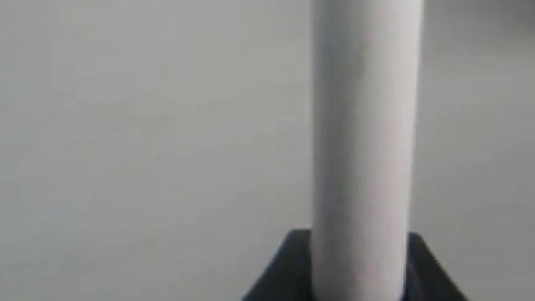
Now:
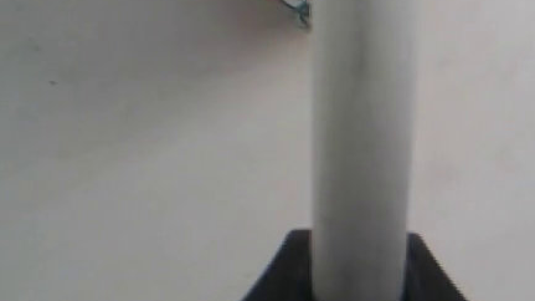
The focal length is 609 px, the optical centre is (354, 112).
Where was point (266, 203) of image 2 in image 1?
[532, 148]
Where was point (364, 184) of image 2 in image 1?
moved
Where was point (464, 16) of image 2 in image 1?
out of view
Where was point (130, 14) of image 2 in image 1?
out of view
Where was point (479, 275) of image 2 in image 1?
out of view
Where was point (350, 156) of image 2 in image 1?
moved
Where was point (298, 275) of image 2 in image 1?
on the gripper
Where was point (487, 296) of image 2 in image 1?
out of view
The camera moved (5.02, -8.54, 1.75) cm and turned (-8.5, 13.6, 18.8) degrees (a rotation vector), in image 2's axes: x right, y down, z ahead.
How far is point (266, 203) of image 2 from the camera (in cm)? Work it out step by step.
Same point in image 1: (532, 148)
Lens distortion: small
With the camera's turn undone = (532, 148) rotated by (8.5, -13.6, -18.8) degrees = (373, 25)
Disparity in y = 25 - 203 = -178 px
Pixels from centre = 25 - 112 = -87 px
Depth = (focal length * move down - pixels from centre * move ahead) / disparity = (609 * (-8.54) - (-87) * 1.75) / (-178) = (-5200.86 - (-152.25)) / (-178) = -5048.61 / (-178) = 28.4 cm
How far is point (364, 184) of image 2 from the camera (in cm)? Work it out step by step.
Same point in image 1: it moved, so can't triangulate
Depth by eye ≈ 8.1 cm
